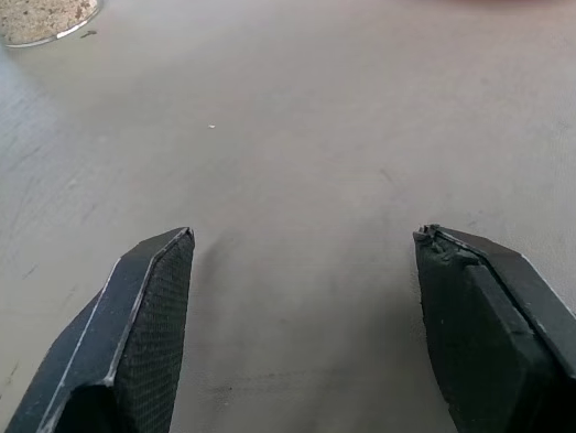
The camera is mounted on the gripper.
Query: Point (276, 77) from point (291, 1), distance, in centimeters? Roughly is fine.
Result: About 7 centimeters, straight-line.
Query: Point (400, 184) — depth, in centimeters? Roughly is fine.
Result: 12 centimeters from the camera.
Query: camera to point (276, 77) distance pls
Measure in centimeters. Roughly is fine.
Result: It's about 17 centimeters away.
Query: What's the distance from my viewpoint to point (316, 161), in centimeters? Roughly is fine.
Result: Roughly 14 centimeters.
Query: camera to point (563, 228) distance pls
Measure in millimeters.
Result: It's 107 millimeters away.
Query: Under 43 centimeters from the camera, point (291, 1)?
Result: Yes.
